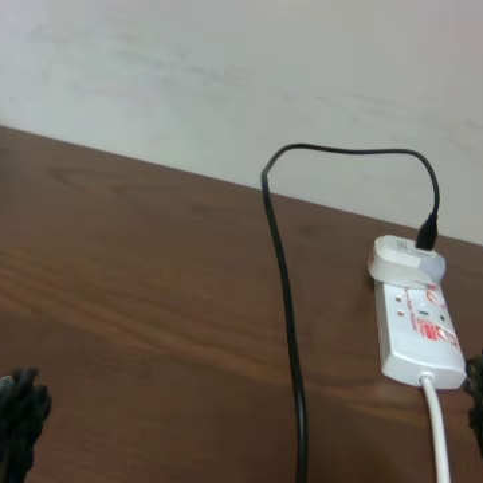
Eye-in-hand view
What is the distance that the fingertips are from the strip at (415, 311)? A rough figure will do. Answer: 34 centimetres
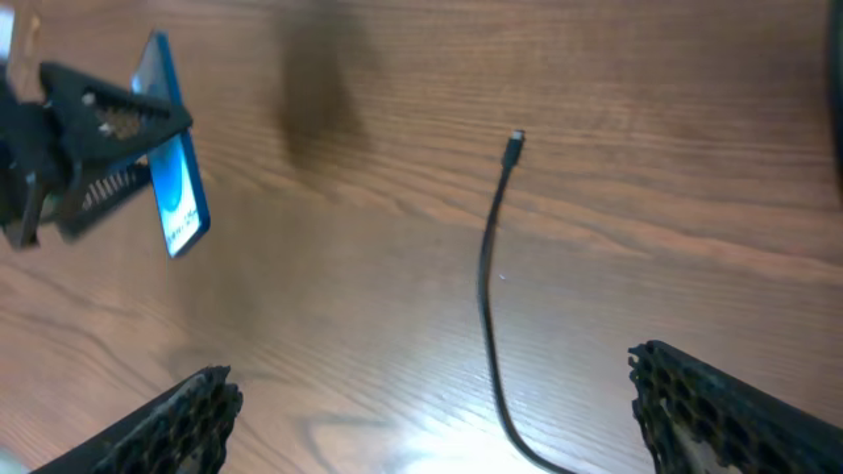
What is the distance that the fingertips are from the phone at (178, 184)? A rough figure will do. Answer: 28 centimetres
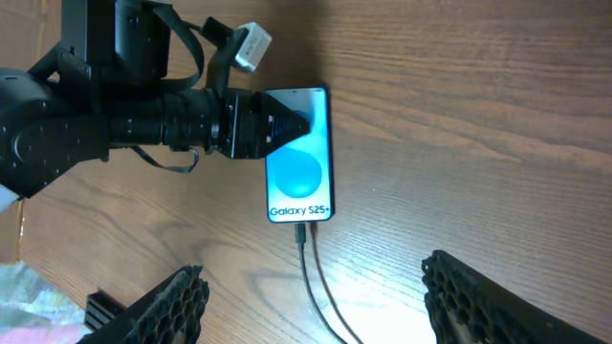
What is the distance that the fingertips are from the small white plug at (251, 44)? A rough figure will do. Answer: 26 centimetres
